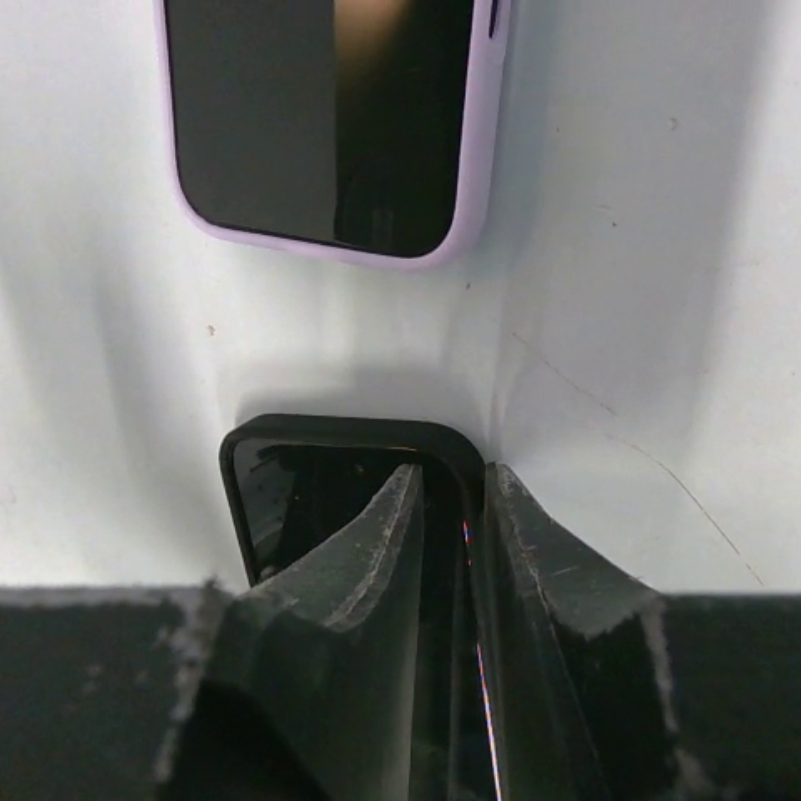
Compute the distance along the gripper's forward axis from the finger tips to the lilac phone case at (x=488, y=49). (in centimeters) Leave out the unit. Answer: 4.2
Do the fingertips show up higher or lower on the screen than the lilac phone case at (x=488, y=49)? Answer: lower
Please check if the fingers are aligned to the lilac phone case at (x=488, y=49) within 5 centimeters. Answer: nope
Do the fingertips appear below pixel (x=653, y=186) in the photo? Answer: yep
